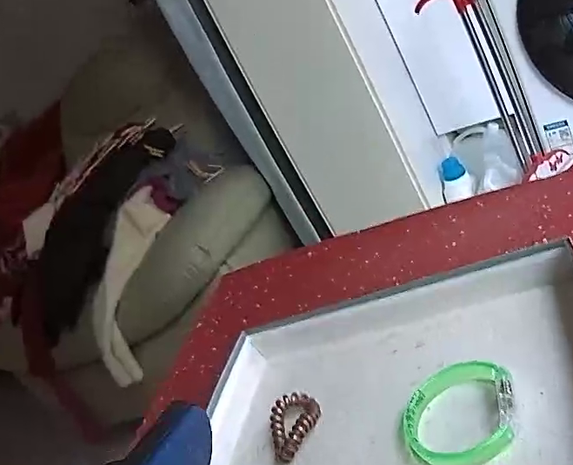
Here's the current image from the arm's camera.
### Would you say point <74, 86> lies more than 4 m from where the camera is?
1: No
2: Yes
1

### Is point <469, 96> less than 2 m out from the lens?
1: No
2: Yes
2

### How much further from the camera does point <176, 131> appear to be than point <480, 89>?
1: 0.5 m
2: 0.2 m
2

